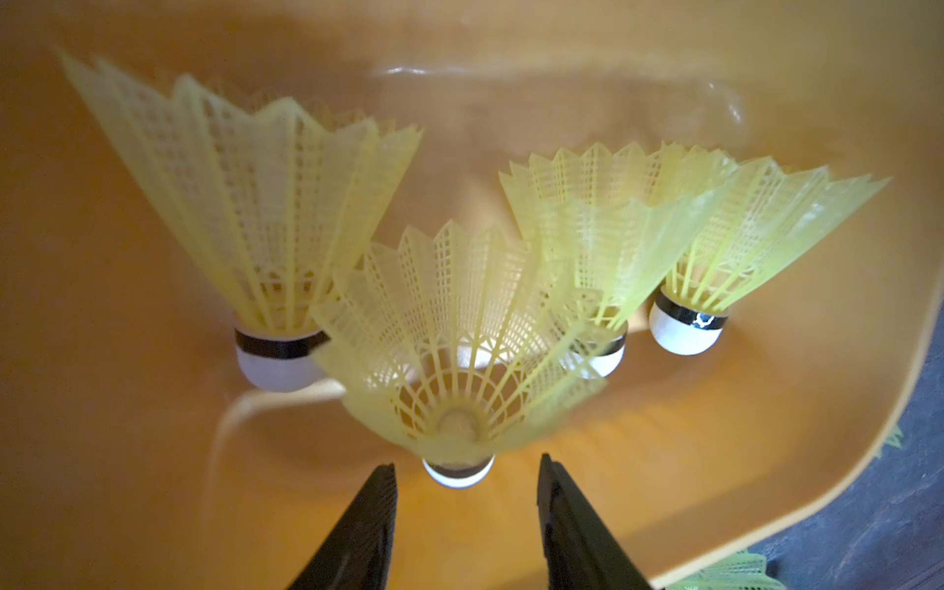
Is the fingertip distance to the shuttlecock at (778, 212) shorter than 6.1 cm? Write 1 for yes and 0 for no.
0
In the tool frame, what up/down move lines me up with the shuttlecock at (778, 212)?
6.3 cm up
